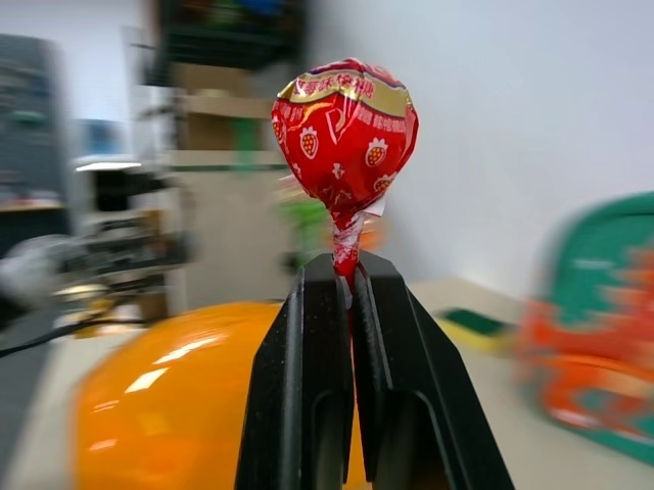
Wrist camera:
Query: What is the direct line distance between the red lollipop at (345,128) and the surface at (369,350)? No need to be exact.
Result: Around 4 cm.
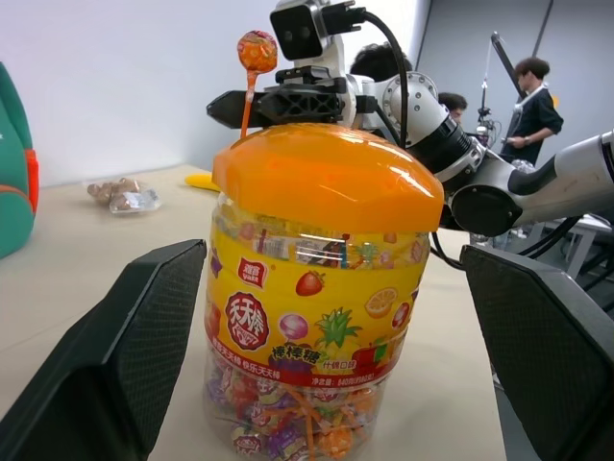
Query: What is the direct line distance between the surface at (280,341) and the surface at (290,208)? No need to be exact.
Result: Around 7 cm.
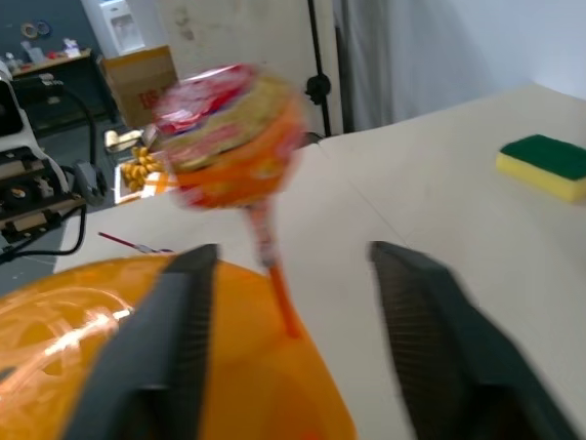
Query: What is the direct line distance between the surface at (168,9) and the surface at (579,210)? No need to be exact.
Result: Around 88 cm.
